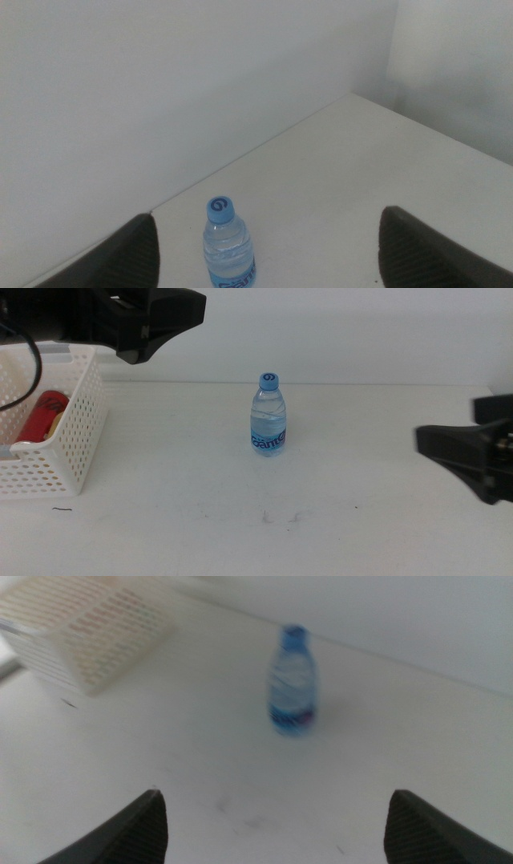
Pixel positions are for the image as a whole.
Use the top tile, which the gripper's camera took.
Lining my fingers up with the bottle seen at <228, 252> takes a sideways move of 0.036 meters left.
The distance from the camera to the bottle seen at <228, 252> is 0.431 meters.
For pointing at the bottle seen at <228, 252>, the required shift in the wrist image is down.
